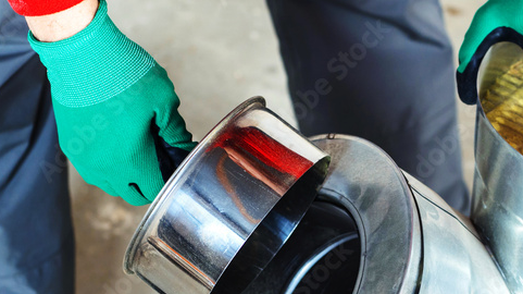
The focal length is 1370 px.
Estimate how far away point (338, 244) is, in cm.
100.5
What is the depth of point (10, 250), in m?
1.272
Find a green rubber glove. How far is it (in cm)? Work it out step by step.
Position in the image: (114, 109)
Opposite edges: (77, 33), (156, 194)
Span in pixels = sqrt((156 - 77)**2 + (194 - 33)**2) = 179 px
True span ~ 12.8 cm
Distance = focal length * true span / span in pixels = 1370 * 12.8 / 179 = 98.0 cm
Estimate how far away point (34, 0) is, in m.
0.933
